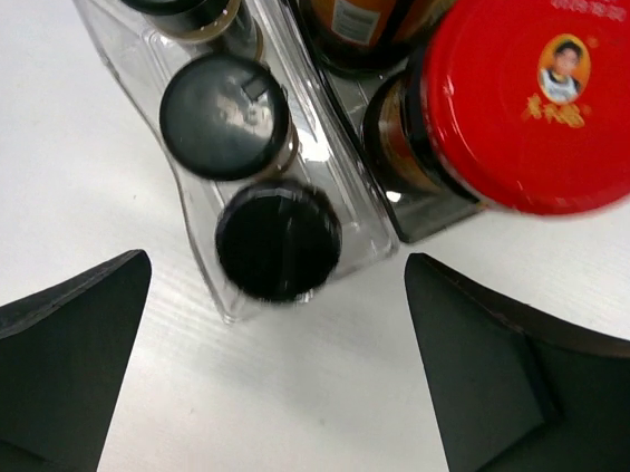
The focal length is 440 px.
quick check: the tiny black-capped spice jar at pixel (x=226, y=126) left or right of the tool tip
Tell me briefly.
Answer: Left, that's it.
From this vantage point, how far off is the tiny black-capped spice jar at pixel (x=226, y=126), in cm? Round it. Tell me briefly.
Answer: Depth: 13 cm.
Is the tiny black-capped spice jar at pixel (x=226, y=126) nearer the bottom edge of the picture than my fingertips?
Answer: No.
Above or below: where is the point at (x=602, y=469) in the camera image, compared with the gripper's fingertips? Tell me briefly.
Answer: The point at (x=602, y=469) appears below the gripper's fingertips in the camera image.
